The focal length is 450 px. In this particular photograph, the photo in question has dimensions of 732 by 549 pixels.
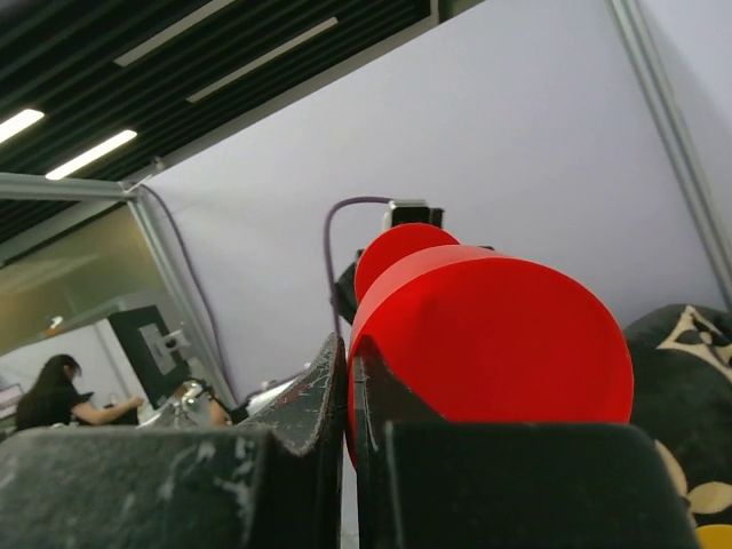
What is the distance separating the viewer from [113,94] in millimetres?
2650

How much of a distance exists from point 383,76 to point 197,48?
2171mm

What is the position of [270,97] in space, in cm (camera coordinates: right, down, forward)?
(-75.0, -141.8, 350.6)

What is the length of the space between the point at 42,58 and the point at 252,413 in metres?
2.366

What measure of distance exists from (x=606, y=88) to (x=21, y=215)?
442.1 centimetres

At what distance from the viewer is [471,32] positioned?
2.706ft

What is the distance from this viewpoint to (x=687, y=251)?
0.807 metres

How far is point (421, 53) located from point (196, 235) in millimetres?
602

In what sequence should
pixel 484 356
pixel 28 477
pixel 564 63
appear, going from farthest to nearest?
pixel 564 63
pixel 484 356
pixel 28 477

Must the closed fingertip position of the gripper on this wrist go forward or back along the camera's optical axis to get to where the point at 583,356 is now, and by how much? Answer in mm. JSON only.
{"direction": "back", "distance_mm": 20}

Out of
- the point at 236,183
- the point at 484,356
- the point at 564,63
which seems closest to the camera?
the point at 484,356

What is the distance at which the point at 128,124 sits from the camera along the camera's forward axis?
303.3 cm

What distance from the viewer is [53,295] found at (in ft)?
13.060

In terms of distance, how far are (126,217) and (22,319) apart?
56.72 inches

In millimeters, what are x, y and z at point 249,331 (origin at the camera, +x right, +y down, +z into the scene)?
(-258, 118, 997)

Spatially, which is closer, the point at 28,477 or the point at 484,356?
the point at 28,477

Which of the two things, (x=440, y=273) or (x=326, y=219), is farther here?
(x=326, y=219)

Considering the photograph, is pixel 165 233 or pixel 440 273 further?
pixel 165 233

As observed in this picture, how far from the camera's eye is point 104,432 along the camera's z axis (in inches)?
1.33

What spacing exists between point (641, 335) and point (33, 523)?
0.863m

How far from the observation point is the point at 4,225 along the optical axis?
3.734 meters

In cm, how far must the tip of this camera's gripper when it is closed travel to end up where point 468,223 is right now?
76.4

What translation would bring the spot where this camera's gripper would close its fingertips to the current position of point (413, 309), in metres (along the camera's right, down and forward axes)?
(0.017, -0.011, -0.020)

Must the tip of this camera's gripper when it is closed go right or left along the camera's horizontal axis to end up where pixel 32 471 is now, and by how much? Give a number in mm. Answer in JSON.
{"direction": "left", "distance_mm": 20}

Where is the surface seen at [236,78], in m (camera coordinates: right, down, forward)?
(-0.881, -1.358, 3.025)

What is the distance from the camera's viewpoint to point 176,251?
996 millimetres

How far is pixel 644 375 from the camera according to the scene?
69.1cm
